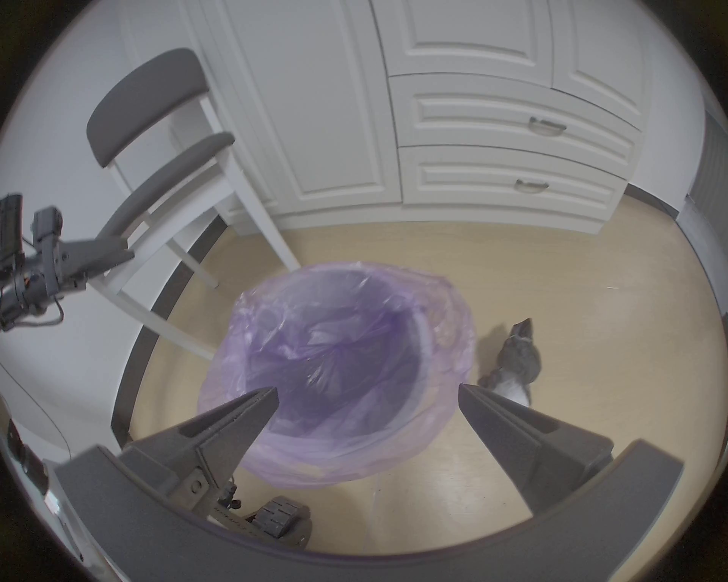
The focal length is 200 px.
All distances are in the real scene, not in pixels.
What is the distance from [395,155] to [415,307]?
46.7 cm

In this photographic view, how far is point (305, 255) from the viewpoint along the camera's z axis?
67.1cm

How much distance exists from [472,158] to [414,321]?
50.3cm

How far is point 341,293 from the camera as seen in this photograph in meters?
0.27

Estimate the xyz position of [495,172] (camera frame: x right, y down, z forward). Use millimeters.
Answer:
(363, -330, 431)

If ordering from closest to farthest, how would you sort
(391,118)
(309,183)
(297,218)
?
(391,118) < (309,183) < (297,218)

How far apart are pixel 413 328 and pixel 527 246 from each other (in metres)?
0.58

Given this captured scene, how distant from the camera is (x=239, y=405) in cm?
6.2

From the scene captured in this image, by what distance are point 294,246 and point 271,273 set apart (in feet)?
0.45

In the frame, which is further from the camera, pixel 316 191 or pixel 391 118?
pixel 316 191

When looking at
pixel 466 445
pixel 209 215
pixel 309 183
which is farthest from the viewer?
pixel 209 215

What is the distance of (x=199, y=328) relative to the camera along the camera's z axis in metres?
0.59

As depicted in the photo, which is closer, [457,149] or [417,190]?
[457,149]

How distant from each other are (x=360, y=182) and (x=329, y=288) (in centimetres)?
44.3

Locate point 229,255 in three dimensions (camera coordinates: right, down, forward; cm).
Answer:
(-62.2, -16.4, 79.4)

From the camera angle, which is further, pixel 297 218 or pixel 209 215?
pixel 209 215

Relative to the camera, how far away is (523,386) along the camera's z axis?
0.851 ft

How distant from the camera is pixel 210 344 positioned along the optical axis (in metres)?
0.54

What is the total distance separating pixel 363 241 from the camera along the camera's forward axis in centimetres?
64.9

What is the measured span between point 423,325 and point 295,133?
0.59 m

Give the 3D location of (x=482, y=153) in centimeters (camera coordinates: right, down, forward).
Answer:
(30.9, -36.0, 40.1)

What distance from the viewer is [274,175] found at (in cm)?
56.3

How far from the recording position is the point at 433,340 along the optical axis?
179 millimetres
